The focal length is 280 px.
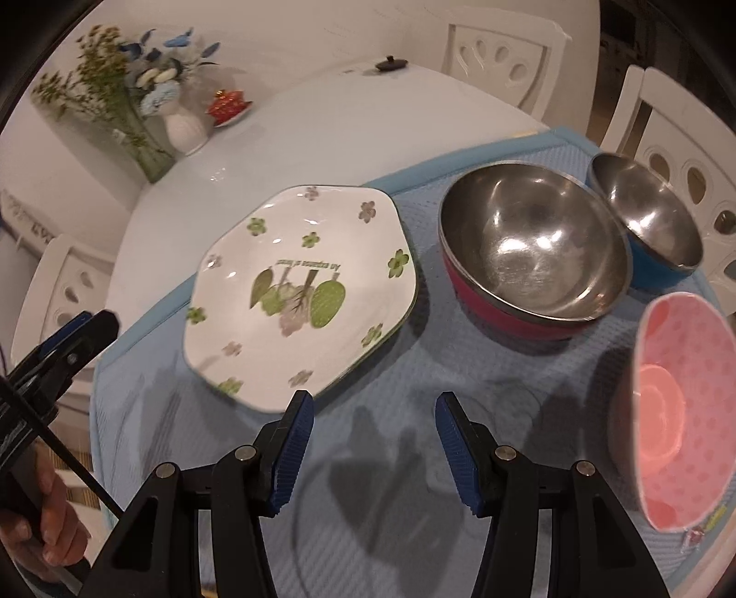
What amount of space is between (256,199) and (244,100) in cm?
46.4

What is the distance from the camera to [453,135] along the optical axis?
0.282 metres

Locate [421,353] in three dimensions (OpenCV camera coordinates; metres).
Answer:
(0.033, 0.018, 0.180)

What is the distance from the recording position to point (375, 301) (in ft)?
0.609

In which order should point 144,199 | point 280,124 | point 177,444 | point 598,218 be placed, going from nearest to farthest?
1. point 598,218
2. point 177,444
3. point 280,124
4. point 144,199

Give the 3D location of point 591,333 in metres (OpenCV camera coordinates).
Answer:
(0.154, 0.005, 0.154)

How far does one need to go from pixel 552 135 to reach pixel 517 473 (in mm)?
373

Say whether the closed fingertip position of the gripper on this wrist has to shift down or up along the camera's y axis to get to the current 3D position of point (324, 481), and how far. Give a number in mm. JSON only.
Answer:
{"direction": "down", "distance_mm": 63}

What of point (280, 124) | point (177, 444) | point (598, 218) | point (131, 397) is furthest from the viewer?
point (280, 124)

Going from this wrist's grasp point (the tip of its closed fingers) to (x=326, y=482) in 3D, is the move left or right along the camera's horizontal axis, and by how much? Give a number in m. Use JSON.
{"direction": "left", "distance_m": 0.029}

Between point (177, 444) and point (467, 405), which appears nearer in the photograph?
point (467, 405)

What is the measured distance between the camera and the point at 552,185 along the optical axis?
5.56 inches

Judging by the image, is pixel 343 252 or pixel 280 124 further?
pixel 280 124

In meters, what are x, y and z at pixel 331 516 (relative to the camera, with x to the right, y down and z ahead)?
(-0.025, 0.121, 0.150)

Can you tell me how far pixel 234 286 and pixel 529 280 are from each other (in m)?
0.236

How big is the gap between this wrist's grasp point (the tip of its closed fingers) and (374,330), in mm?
48

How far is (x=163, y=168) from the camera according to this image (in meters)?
0.502

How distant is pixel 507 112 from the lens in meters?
0.292

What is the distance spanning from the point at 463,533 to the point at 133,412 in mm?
329

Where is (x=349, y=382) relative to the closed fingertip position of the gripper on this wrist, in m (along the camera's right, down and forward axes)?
(-0.015, 0.000, 0.054)

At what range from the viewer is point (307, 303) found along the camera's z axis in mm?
210

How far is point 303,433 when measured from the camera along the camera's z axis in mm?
100

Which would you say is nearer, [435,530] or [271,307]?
[435,530]

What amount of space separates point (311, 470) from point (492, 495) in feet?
0.443

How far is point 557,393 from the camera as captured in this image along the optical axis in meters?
0.148

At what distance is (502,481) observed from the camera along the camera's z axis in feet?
0.218

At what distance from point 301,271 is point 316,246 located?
0.086 ft
